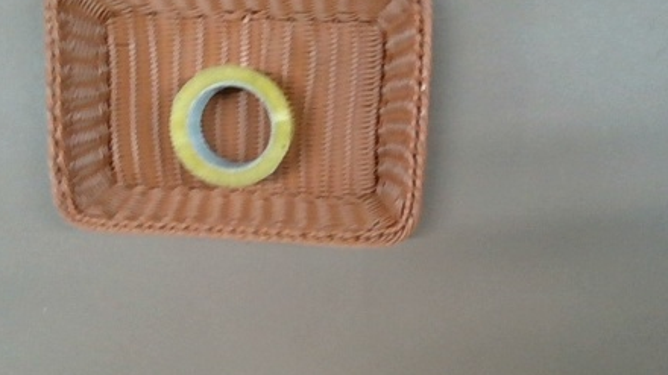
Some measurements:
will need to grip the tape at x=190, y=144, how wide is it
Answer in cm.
11 cm
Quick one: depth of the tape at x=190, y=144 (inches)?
22 in
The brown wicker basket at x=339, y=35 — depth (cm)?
57 cm
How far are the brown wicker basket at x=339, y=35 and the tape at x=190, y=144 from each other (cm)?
18 cm
